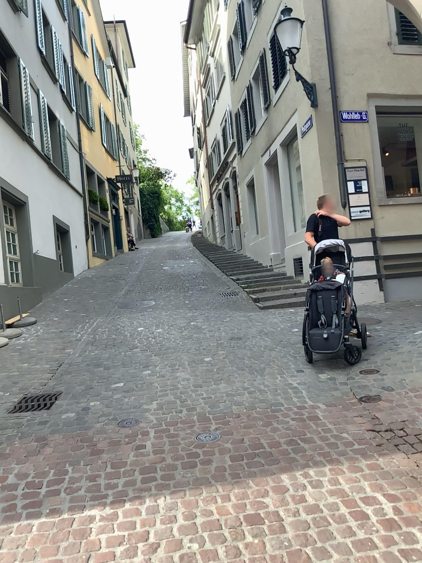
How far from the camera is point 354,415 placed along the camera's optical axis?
3.55 meters

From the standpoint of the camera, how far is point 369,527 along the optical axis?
87.1 inches

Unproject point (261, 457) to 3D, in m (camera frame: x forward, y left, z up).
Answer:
(2.96, -0.33, -1.15)

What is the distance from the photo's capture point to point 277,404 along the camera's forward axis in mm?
3840

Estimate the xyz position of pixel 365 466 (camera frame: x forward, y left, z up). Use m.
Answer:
(2.79, -0.92, -1.14)

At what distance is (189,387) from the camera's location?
432 cm

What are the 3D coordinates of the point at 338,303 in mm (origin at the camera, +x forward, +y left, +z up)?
(4949, -1357, -297)

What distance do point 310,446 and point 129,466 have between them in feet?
3.85

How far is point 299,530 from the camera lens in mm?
2234

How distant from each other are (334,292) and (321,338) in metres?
0.53

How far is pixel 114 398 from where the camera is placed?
4207mm

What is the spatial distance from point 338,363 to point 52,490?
9.78 ft

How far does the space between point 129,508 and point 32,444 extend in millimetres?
1159

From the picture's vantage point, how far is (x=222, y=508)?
2451mm

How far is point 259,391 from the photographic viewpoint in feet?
13.5

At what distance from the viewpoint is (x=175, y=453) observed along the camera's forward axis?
308 centimetres

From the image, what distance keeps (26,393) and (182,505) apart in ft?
8.66
